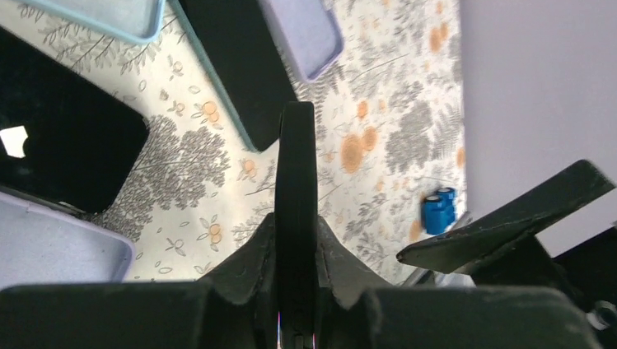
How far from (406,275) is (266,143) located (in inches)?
14.16

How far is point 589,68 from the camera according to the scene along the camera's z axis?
0.563m

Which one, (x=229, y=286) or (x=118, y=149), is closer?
(x=229, y=286)

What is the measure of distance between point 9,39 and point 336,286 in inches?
8.10

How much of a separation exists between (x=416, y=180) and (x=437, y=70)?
186mm

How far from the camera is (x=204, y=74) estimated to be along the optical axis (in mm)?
266

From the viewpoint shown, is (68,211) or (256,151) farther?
(256,151)

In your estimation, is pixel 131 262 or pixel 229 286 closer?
pixel 229 286

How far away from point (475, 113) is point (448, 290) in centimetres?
73.8

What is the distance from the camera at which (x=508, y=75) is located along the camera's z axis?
0.637 m

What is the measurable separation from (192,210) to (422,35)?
43.5 cm

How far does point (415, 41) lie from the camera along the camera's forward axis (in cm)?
51.5

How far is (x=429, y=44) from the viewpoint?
0.550 meters

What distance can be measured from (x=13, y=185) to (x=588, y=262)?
1.049 ft

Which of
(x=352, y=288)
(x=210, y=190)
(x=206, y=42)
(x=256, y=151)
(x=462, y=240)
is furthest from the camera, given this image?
(x=256, y=151)

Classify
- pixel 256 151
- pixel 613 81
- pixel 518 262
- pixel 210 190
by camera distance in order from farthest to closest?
1. pixel 613 81
2. pixel 256 151
3. pixel 210 190
4. pixel 518 262

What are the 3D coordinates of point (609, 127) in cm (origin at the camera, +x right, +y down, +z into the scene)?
(48.4, -7.6, 57.0)

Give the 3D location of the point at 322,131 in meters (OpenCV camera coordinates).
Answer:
(0.015, -0.045, 0.374)

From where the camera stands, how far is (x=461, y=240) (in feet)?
0.651

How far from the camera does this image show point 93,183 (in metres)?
0.208

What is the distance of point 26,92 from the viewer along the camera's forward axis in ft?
0.592

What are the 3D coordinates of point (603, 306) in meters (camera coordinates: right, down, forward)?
(0.160, 0.072, 0.191)

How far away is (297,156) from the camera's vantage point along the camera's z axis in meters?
0.110
